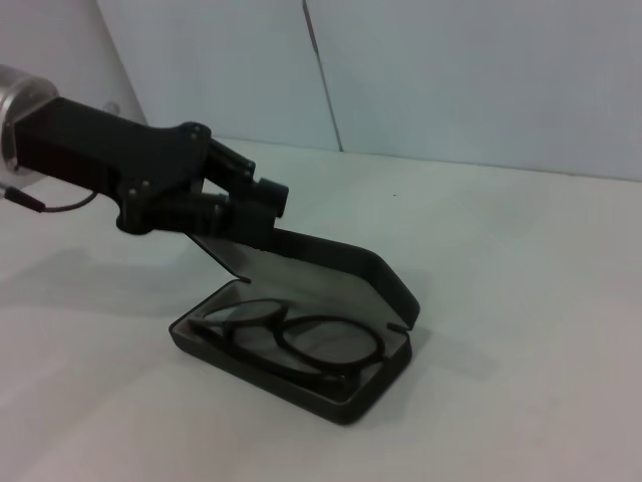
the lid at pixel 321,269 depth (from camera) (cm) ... 34.5
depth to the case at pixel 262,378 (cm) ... 36.9
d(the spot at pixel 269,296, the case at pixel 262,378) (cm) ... 7.4
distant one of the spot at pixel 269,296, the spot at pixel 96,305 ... spot at pixel 96,305
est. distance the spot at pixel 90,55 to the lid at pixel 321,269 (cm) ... 73.6
